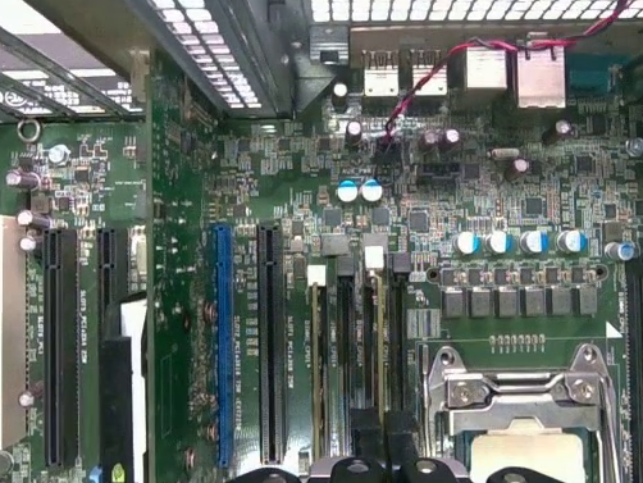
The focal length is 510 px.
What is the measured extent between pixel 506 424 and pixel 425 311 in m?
0.052

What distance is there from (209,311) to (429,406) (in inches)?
3.55

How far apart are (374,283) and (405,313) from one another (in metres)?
0.018

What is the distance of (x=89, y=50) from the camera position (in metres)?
0.132

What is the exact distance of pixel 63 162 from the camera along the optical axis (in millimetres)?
206

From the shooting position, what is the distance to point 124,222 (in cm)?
20.4

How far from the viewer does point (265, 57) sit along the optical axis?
14.6 centimetres

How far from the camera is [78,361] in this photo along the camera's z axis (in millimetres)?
203

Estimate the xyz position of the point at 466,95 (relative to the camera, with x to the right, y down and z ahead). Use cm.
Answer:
(5.2, -5.2, 17.8)

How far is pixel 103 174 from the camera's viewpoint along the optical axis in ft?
0.673

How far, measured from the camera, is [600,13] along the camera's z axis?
15.7cm

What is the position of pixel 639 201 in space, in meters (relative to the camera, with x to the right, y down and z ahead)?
(0.127, -0.016, 0.194)

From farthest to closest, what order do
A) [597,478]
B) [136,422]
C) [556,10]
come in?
[597,478], [556,10], [136,422]

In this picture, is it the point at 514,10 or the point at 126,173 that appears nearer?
the point at 514,10

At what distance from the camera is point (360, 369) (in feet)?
0.641

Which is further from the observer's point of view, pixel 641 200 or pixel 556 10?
pixel 641 200

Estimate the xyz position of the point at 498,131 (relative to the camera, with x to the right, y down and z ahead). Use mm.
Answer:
(71, -44, 198)

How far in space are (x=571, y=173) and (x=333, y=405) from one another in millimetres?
131

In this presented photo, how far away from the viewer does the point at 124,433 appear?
13.1 centimetres

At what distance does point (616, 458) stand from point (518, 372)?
51mm

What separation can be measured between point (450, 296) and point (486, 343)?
0.082 feet

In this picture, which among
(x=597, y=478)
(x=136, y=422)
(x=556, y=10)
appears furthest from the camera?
(x=597, y=478)
